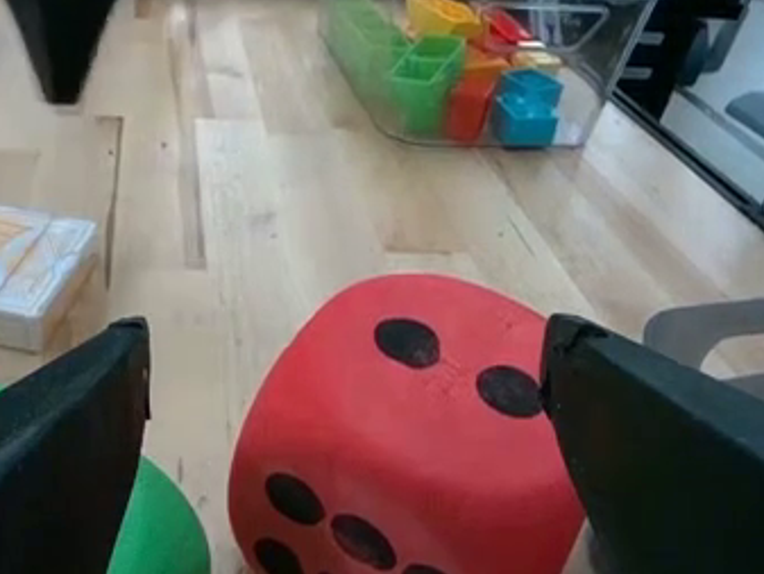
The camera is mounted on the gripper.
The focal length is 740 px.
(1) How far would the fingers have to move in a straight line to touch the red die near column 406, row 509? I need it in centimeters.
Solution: 6.5cm
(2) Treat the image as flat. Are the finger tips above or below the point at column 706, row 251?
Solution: below
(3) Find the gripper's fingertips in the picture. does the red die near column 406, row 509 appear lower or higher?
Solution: lower
